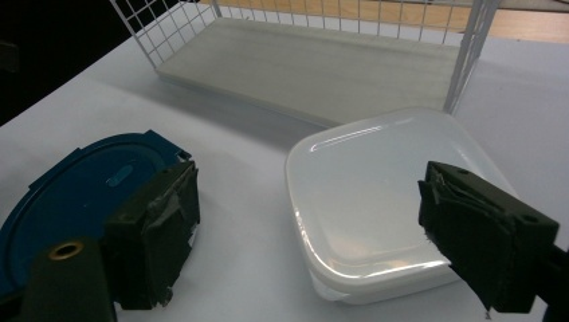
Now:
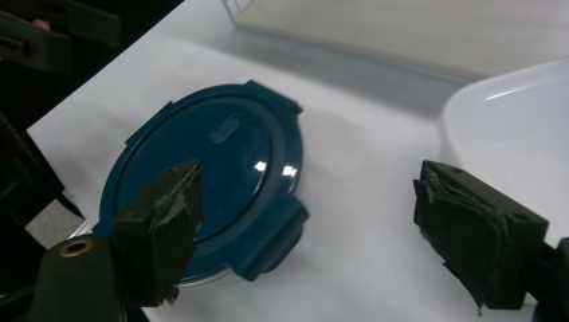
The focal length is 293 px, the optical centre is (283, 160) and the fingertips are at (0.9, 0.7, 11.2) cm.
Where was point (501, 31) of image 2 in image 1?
[357, 90]
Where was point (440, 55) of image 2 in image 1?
[314, 107]
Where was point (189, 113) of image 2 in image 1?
[92, 159]
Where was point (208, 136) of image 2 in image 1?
[105, 180]
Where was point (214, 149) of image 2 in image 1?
[109, 192]
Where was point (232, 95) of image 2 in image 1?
[132, 143]
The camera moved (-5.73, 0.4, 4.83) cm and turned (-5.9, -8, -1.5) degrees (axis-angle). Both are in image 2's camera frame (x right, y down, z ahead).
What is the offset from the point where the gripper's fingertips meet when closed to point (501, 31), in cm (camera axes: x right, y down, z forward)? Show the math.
Same point in image 1: (357, 90)
Lens distortion: small
Without the rotation = (357, 90) rotated by (5.9, 8, 1.5) degrees = (408, 56)
Disparity in x = 408 - 501 = -93 px
Pixels from centre = 408 - 283 = 125 px
Depth = (focal length * move right - pixels from centre * move ahead) / disparity = (293 * (-5.73) - 125 * 4.83) / (-93) = (-1678.89 - 603.75) / (-93) = -2282.64 / (-93) = 24.5 cm
Right of the camera: about 18.4 cm
Down from the camera: about -10.9 cm
From the fingertips = (right, down, depth) - fingertips = (18.4, -10.9, 24.5) - (0.9, 0.7, 11.2) = (17.5, -11.6, 13.3) cm
If I closed now, would that point be between the fingertips? no
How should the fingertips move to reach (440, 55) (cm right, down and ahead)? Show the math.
Same point in image 1: (314, 107)
Lens distortion: small
Without the rotation = (314, 107) rotated by (5.9, 8, 1.5) degrees = (359, 75)
Disparity in x = 359 - 440 = -81 px
Pixels from centre = 359 - 283 = 76 px
Depth = (focal length * move right - pixels from centre * move ahead) / disparity = (293 * (-5.73) - 76 * 4.83) / (-81) = (-1678.89 - 367.08) / (-81) = -2045.97 / (-81) = 25.3 cm
Right of the camera: about 13.7 cm
Down from the camera: about -9.2 cm
From the fingertips = (right, down, depth) - fingertips = (13.7, -9.2, 25.3) - (0.9, 0.7, 11.2) = (12.8, -9.9, 14.1) cm
If I closed now, would that point be between the fingertips? no
